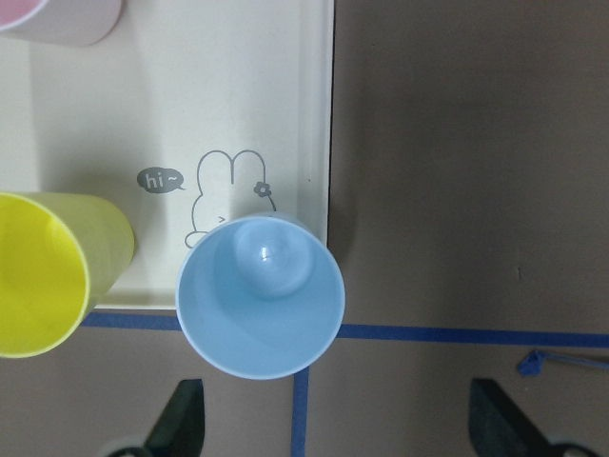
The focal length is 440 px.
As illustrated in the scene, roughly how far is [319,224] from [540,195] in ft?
0.461

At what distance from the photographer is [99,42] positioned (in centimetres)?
25.7

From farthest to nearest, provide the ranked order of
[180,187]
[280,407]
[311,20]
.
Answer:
[280,407] → [180,187] → [311,20]

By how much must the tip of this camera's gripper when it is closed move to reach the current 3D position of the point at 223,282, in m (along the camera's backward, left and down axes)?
(-0.094, 0.061, -0.028)

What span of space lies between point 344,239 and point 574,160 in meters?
0.150

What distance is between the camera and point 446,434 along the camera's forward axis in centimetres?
31.0

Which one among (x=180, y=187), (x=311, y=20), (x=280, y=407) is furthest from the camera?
(x=280, y=407)

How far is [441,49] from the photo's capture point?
0.853 feet

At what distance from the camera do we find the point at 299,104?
264 mm

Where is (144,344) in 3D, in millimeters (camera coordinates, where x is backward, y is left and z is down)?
(-295, 109, 76)

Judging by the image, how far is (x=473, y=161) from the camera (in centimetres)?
27.3

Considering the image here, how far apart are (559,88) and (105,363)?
1.109 ft

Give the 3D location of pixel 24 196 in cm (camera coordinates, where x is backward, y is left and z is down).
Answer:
(-18.8, 12.1, -1.4)

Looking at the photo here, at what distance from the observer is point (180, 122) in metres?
0.266

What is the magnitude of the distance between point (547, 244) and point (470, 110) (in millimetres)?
100

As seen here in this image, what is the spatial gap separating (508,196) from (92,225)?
0.241 meters

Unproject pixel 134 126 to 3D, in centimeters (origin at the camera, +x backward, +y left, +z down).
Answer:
(-26.6, 10.4, -6.3)

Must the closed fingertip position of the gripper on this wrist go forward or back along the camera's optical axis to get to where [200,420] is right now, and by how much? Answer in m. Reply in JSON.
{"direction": "back", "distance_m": 0.020}

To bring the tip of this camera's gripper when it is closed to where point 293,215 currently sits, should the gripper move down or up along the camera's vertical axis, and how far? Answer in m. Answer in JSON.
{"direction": "up", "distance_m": 0.067}

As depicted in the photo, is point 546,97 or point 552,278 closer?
point 546,97

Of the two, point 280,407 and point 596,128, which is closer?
point 596,128

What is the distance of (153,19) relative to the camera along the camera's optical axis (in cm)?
25.4

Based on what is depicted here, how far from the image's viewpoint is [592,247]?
0.932ft

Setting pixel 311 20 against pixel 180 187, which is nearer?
pixel 311 20

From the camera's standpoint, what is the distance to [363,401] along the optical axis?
0.305 m

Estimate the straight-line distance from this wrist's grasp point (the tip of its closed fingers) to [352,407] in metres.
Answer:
0.161

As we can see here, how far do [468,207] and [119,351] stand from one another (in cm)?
24.8
